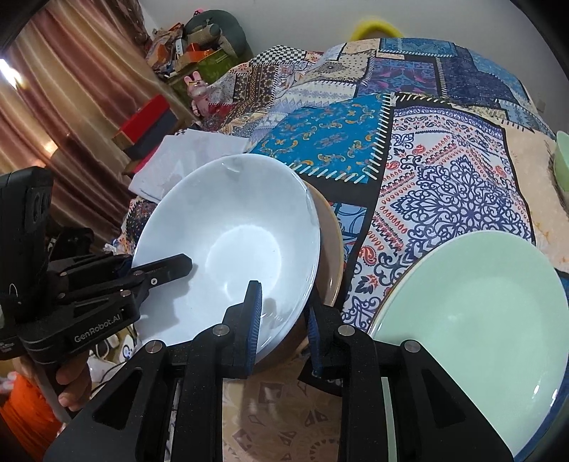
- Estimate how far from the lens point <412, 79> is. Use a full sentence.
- The distance between the lens and point <412, 79> is 14.7 in.
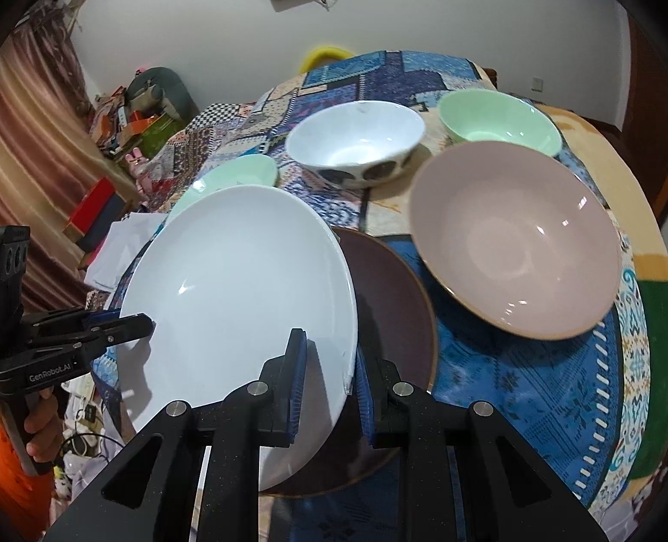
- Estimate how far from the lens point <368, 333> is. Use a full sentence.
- The distance between the lens and point <368, 333> is 6.1 in.
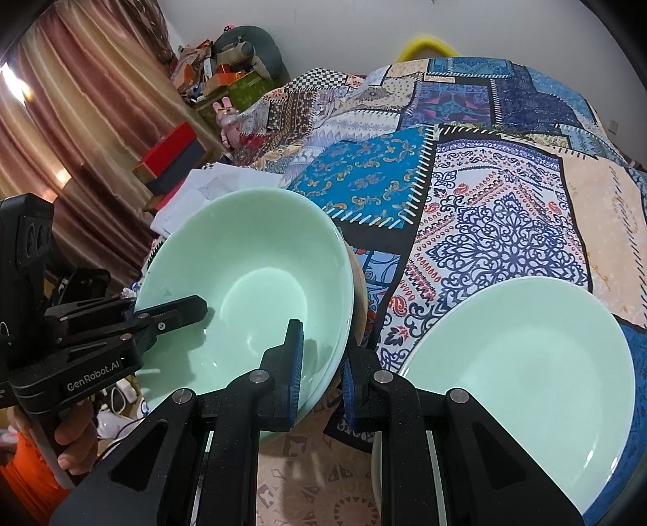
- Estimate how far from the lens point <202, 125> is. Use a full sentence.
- The distance between the lens and point <202, 125> is 52.7 in.
